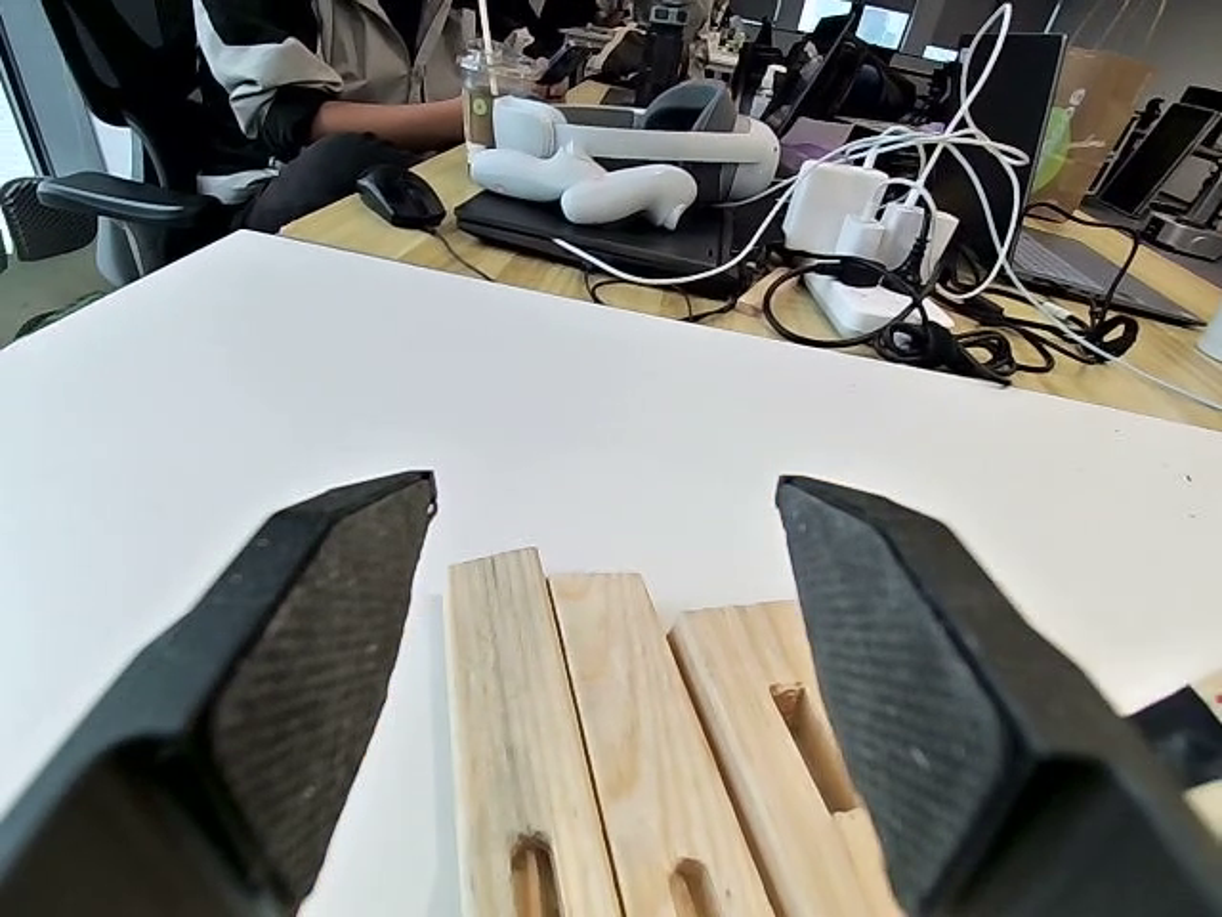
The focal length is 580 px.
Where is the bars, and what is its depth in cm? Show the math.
Position in the image: (575, 767)
Endpoints: (454, 742), (579, 731)
Size in pixels = √((579 − 454)² + (742 − 731)²) = 125 px
Real size ≈ 3.4 cm
Distance = focal length × real size ÷ size in pixels = 580 × 3.4 ÷ 125 = 15.8 cm
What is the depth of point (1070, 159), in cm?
103.9
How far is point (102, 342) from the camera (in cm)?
30.3
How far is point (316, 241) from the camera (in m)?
0.467
